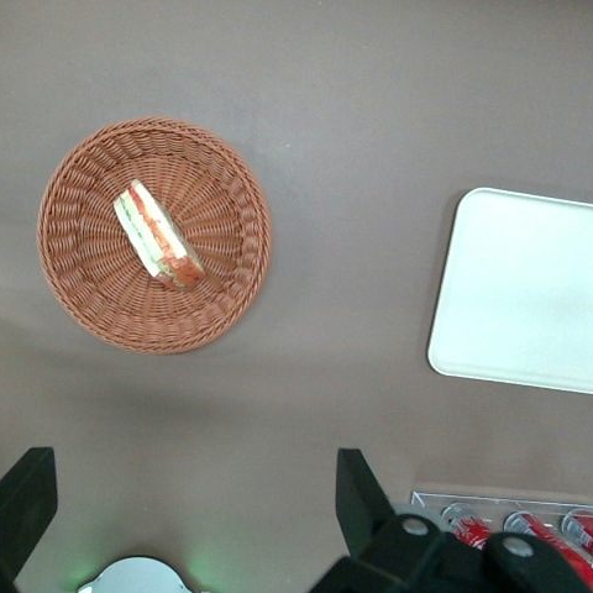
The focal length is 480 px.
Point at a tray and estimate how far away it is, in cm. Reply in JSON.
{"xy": [541, 298], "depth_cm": 67.9}
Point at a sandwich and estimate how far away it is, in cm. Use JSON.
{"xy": [156, 234], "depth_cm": 55.2}
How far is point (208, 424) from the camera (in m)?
0.692
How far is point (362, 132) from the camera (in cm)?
63.9
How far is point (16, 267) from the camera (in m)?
0.651
